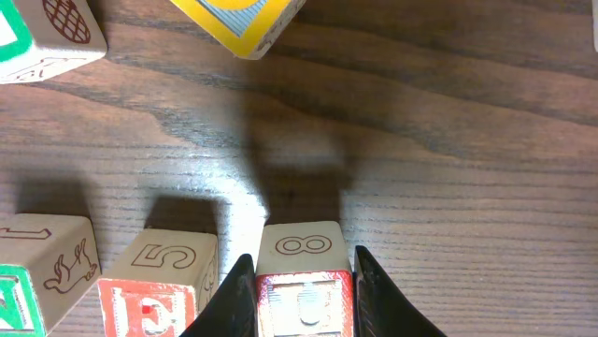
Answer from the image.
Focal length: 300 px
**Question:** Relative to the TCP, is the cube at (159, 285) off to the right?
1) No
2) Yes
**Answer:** 1

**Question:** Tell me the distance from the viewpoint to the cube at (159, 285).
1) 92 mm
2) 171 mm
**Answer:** 1

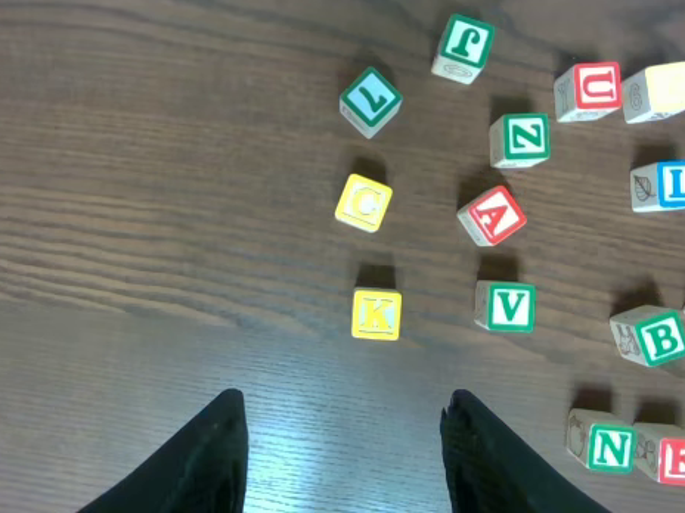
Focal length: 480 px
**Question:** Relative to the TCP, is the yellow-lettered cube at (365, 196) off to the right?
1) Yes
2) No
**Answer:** 1

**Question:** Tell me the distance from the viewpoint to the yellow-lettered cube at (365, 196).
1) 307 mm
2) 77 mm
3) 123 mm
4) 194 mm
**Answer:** 1

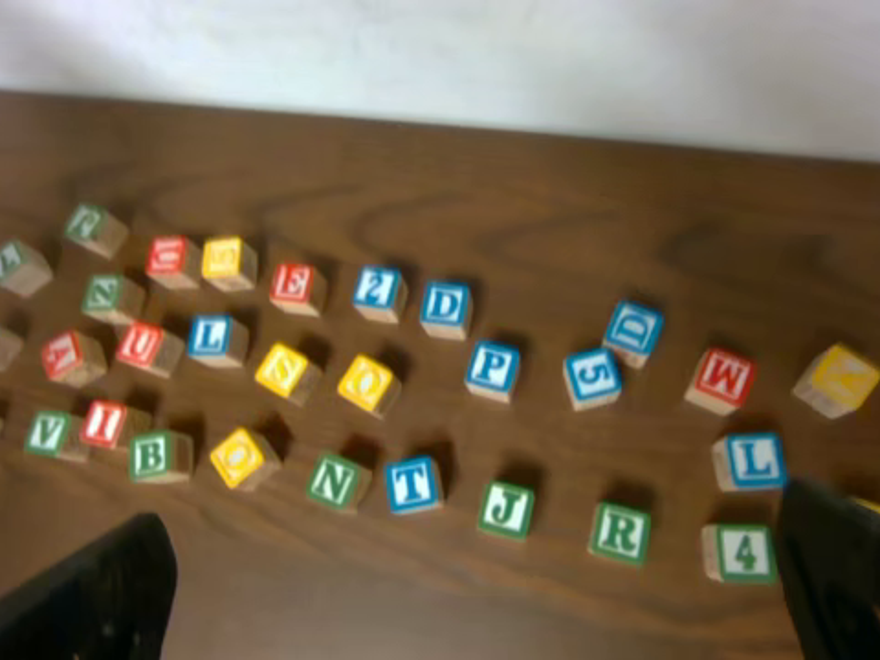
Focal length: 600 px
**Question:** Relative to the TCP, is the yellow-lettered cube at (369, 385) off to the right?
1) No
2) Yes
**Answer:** 1

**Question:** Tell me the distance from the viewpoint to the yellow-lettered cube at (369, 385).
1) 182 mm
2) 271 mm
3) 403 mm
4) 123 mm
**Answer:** 3

